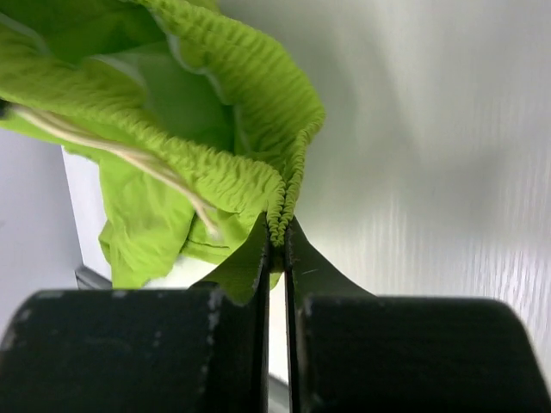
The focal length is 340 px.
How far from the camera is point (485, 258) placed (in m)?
0.175

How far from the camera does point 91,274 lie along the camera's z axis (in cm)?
66.3

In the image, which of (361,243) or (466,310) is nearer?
(466,310)

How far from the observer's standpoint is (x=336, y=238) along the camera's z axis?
240mm

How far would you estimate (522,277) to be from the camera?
6.48 inches

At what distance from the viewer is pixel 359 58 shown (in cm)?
20.8

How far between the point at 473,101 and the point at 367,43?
0.243 feet

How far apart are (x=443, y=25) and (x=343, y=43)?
0.062m

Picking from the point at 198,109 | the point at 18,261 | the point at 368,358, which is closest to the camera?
the point at 368,358

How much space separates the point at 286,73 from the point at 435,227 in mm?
124

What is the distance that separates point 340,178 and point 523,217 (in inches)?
4.20

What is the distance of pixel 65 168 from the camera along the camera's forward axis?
65.3cm

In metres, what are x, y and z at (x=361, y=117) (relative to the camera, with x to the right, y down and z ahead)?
(0.065, -0.067, 0.213)

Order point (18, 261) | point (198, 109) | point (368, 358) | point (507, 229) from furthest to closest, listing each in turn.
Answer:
point (18, 261)
point (198, 109)
point (507, 229)
point (368, 358)

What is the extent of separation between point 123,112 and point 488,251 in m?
0.232

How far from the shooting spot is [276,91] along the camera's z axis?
0.201 m

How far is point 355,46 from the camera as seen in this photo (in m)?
0.208

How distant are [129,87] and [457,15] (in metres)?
0.197

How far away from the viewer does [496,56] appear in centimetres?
15.7

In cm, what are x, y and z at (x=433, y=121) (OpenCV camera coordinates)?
(9.6, -5.6, 18.3)

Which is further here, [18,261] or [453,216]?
[18,261]

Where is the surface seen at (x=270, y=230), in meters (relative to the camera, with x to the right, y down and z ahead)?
(0.004, 0.004, 0.132)

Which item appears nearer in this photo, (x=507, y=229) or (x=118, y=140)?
(x=507, y=229)
